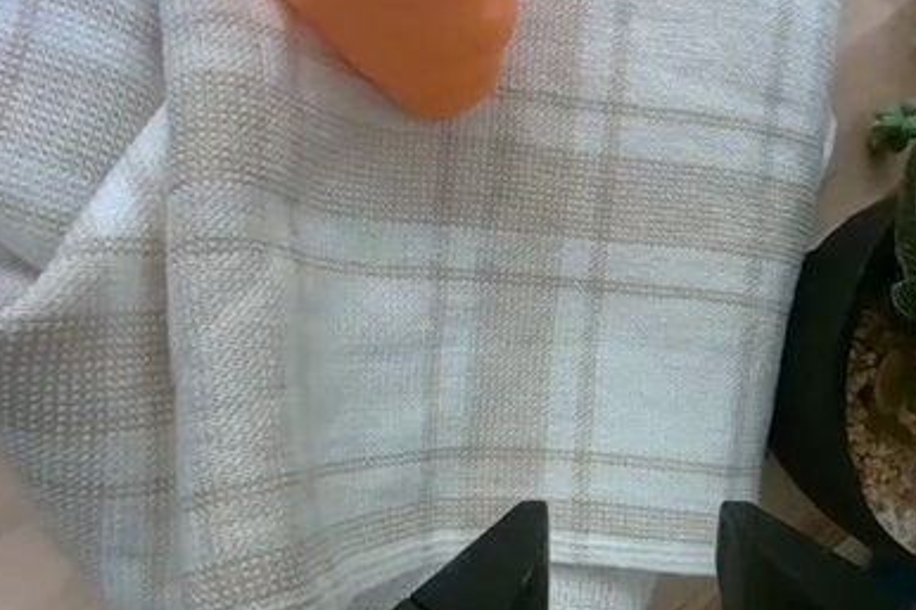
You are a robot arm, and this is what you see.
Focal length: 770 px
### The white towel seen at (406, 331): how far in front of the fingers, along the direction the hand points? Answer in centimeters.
I'd say 6 centimeters.

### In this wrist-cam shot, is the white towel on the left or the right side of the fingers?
Going by the photo, left.

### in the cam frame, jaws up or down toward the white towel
It has to go up to point at the white towel.

